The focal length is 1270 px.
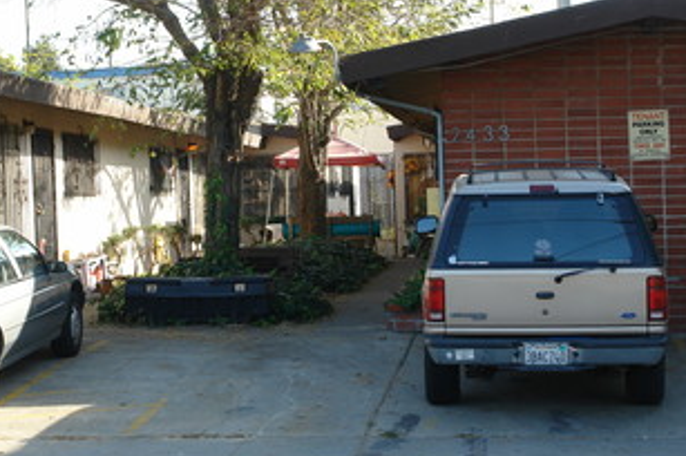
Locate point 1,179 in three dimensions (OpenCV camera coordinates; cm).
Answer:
(-471, -66, 1718)

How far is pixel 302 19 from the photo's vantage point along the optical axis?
16.3 meters

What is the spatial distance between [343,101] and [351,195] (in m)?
12.9

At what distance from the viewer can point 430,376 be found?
10.3 meters

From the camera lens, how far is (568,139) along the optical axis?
14.0m

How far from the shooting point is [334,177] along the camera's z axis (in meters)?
36.3

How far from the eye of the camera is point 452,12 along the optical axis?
64.1 ft

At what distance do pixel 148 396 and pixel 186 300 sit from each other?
13.8ft

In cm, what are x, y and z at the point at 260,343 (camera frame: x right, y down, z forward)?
(-91, 126, 1394)

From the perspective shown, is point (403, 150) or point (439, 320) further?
point (403, 150)

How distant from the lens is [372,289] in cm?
2061

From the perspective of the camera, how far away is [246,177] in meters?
29.1

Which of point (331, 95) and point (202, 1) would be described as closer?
point (202, 1)

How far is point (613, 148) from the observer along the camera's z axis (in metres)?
14.0

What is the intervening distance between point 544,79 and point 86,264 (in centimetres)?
867

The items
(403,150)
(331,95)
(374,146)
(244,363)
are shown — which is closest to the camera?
(244,363)

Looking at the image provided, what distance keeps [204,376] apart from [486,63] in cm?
472

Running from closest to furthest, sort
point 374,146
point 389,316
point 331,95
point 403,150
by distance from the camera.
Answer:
point 389,316 → point 331,95 → point 403,150 → point 374,146

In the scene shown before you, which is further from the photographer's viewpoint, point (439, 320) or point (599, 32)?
point (599, 32)

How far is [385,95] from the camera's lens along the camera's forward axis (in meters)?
16.9

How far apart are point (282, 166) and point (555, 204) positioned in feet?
59.0

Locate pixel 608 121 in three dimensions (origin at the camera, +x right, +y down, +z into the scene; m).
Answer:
(2.85, -1.15, 14.00)

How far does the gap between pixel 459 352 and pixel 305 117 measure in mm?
14423
